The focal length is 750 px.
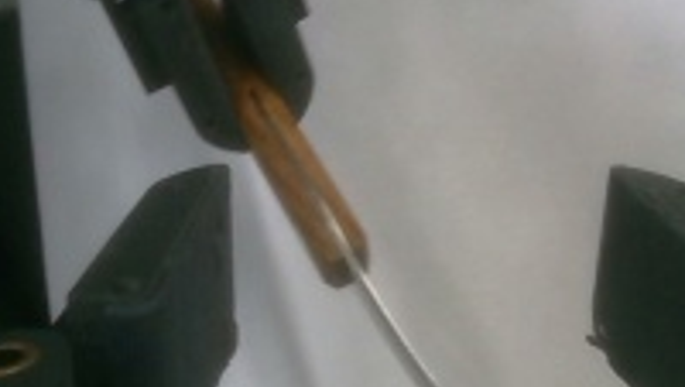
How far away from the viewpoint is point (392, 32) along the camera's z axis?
8.45 inches

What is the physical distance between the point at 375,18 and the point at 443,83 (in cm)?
2.9

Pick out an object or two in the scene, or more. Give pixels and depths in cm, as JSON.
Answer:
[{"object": "spoon", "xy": [309, 183], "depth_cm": 13.7}]

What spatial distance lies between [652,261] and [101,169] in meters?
0.151

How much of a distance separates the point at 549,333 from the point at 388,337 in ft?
0.130

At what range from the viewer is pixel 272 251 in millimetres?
189

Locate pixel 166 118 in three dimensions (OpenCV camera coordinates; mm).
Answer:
(-48, -21, 204)

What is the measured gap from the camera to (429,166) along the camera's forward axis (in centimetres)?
19.9

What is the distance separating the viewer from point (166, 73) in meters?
0.140

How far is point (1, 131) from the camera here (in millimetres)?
285

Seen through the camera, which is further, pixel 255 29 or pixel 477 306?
pixel 477 306

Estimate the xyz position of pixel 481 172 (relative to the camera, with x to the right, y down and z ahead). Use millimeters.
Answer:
(37, -6, 198)

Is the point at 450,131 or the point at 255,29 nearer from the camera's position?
the point at 255,29

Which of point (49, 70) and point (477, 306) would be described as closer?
point (477, 306)

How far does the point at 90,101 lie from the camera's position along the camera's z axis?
205 millimetres

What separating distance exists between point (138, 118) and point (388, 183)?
7.1cm

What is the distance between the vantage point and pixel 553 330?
182 millimetres

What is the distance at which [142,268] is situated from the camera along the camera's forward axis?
7.4 centimetres
